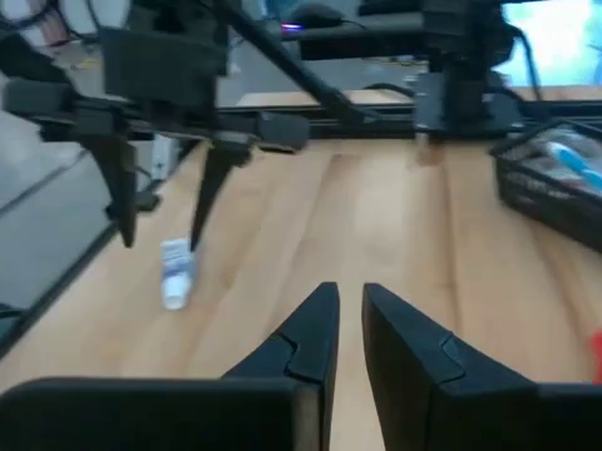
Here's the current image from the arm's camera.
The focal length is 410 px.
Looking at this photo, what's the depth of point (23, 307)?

352 mm.

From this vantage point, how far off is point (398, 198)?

414 mm.

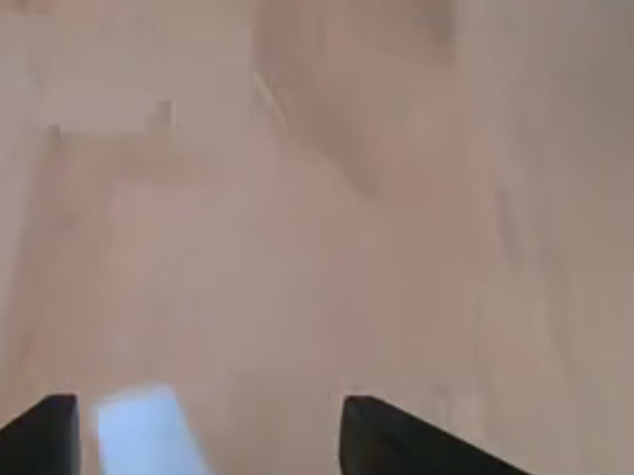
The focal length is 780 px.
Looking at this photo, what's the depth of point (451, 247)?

173 mm.

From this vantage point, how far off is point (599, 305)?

172 mm.

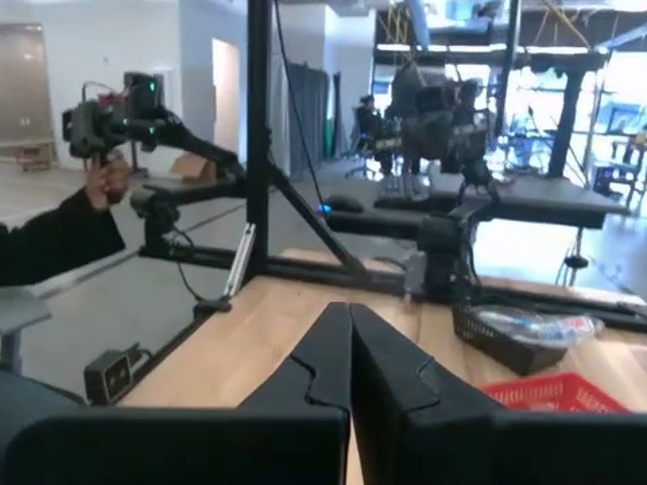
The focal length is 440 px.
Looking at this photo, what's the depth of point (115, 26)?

4677 mm.

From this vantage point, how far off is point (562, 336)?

568 mm.

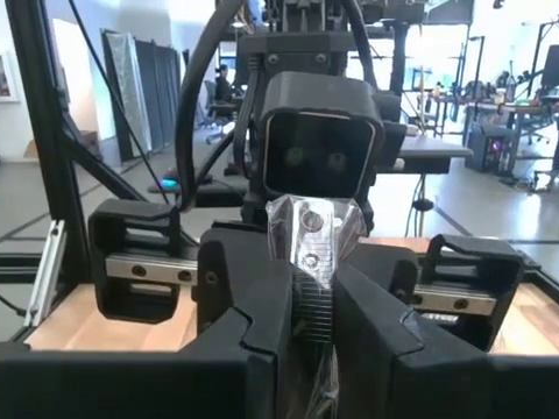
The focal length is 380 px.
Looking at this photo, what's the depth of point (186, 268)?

164 mm.

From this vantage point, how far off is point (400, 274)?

143 mm.

